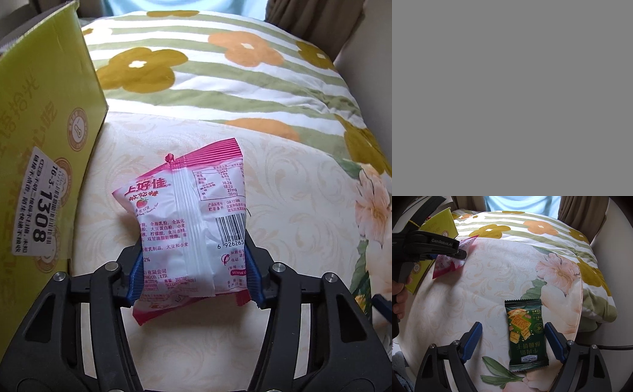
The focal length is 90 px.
**How far is the dark green cracker packet at (x=526, y=334) from me, looking through this camera (cm)?**
10.8

**Is the distance from the camera to the point at (x=585, y=253) smaller than the distance from the camera to the point at (x=461, y=365)? (yes/no)**
No.

**For the point at (x=573, y=337) and the point at (x=540, y=293), whose distance to the camera is larger?**
point at (x=540, y=293)

**I want to know how far the point at (x=585, y=253) is from the dark green cracker packet at (x=526, y=334). Answer in cm.**
66.8

**What's the depth of the point at (x=523, y=258) in this frame (cm)?**
16.7

**Please tell me the depth of the point at (x=582, y=245) as seen from the camera. Answer in cm.**
46.4

**Give the depth of the point at (x=437, y=339) relative to the camera. Answer in cm.**
10.8

**I want to know how far the point at (x=540, y=293) is from the point at (x=461, y=365). Answer in cm.**
13.3

